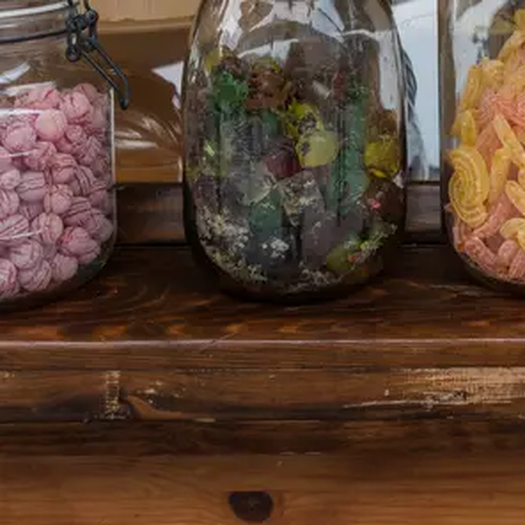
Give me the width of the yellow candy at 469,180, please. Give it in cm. 2 centimetres
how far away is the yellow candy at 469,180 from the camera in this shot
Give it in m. 1.14 metres
